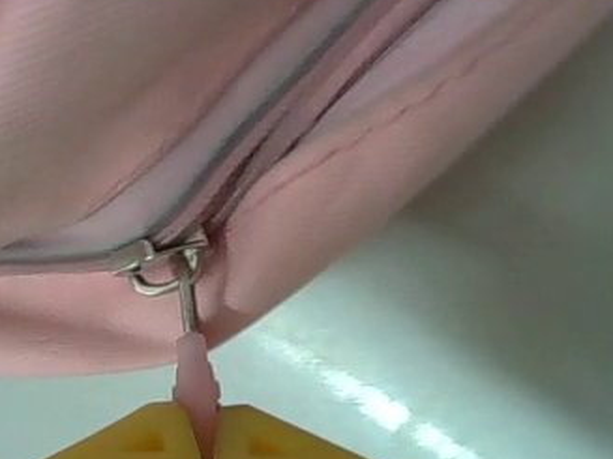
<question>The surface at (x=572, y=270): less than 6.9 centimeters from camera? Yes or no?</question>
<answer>no</answer>
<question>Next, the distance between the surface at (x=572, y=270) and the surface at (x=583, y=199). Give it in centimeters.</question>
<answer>Approximately 1.1 centimeters.</answer>
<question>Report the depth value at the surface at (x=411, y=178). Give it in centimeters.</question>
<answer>I'd say 9.8 centimeters.</answer>
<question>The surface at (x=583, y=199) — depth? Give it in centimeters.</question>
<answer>12.0 centimeters or so.</answer>
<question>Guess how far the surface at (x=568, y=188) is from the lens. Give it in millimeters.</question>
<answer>Approximately 121 millimeters.</answer>
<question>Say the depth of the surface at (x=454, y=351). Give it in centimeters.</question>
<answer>Maybe 13.2 centimeters.</answer>
